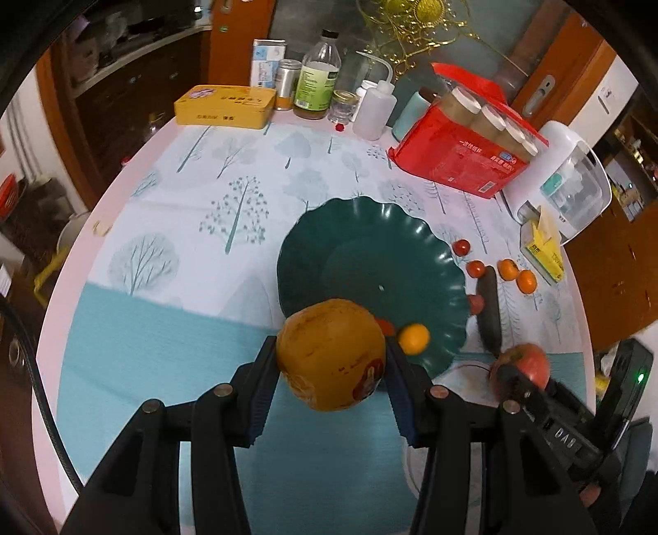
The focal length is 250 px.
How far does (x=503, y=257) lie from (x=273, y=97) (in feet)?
1.751

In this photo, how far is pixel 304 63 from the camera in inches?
13.33

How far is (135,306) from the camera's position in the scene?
0.210m

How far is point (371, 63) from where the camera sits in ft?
1.183

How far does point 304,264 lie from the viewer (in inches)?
10.61

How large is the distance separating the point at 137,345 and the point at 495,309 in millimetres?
440

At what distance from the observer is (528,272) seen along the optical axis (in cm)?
36.2

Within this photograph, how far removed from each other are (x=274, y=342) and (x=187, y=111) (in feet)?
1.525

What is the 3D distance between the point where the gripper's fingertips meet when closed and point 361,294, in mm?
154

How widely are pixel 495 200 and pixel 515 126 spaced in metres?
0.229

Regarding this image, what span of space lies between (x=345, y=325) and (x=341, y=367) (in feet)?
0.053

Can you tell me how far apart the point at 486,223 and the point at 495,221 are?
0.151 feet

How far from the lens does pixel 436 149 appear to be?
0.360 meters

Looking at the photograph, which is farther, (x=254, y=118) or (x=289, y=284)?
(x=254, y=118)

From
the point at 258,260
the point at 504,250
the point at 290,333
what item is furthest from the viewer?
the point at 504,250

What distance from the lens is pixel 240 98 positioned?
1.146ft

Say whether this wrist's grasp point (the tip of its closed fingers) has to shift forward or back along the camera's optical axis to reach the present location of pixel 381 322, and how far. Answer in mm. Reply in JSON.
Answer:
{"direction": "forward", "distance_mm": 113}

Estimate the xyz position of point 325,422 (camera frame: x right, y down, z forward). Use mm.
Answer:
(-1, 136, 214)

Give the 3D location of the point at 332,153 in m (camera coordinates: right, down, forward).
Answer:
(0.008, -0.215, 0.396)

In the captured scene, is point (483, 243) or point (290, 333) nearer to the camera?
point (290, 333)

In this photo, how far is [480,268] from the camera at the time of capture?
0.334m

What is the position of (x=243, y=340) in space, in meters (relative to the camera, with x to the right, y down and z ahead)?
(-0.081, 0.060, 0.230)

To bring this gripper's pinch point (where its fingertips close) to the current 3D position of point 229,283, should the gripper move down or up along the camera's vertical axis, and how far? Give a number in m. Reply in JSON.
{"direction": "up", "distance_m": 0.030}

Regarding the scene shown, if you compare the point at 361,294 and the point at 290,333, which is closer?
the point at 290,333

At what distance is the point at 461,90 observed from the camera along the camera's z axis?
0.856ft

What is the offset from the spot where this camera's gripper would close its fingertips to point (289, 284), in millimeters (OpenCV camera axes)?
(-37, -29, 115)

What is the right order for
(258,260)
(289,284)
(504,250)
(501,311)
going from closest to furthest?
(289,284)
(258,260)
(501,311)
(504,250)
